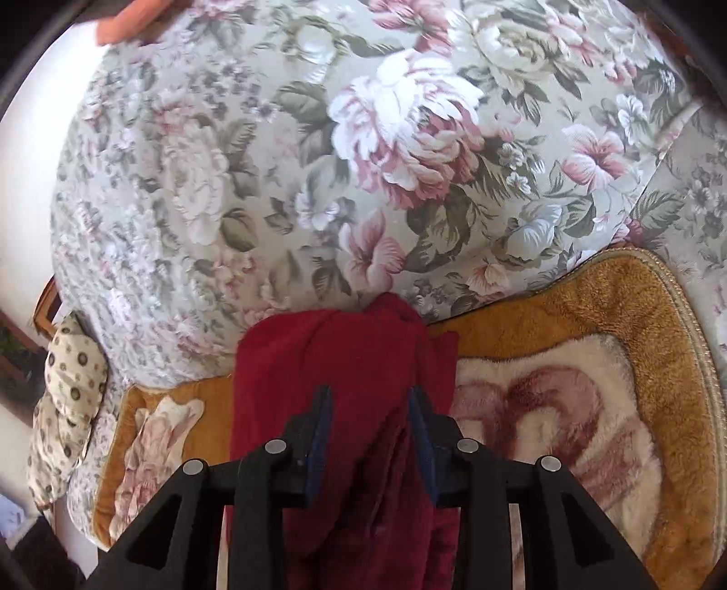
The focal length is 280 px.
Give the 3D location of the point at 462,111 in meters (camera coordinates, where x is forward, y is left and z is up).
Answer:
(0.148, -0.068, 0.149)

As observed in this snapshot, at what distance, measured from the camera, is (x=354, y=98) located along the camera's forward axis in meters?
0.165

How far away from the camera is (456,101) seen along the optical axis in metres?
0.145

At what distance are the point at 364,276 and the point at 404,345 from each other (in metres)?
0.080

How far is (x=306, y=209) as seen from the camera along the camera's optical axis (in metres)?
0.220

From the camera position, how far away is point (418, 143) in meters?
0.171

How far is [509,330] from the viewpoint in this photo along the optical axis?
0.205 metres

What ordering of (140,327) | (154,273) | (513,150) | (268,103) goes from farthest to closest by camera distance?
(140,327)
(154,273)
(268,103)
(513,150)

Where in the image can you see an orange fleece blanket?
(636,318)

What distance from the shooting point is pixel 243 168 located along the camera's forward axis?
8.55 inches

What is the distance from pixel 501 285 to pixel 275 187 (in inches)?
8.38

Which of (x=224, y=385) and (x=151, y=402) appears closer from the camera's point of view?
(x=224, y=385)

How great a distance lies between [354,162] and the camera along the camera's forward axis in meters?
0.192

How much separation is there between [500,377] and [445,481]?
142 millimetres

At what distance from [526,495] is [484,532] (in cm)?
2.9

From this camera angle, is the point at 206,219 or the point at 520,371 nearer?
the point at 520,371

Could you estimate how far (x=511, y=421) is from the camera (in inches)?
6.34

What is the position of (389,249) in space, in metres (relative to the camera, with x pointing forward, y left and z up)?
(0.218, -0.019, 0.058)
